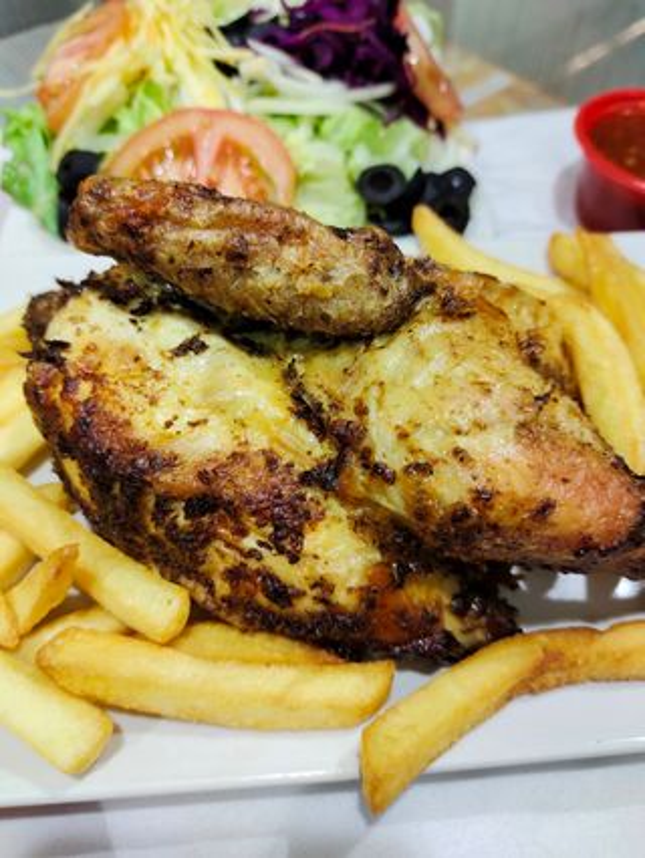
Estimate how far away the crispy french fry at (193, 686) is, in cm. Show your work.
Endpoints: (39, 666), (385, 702)
True size ≈ 8.0 cm
Size in pixels = √((385 - 39)² + (702 - 666)²) = 348 px
Focal length ≈ 620 px
Depth = focal length × true size / size in pixels = 620 × 8.0 / 348 = 14.3 cm
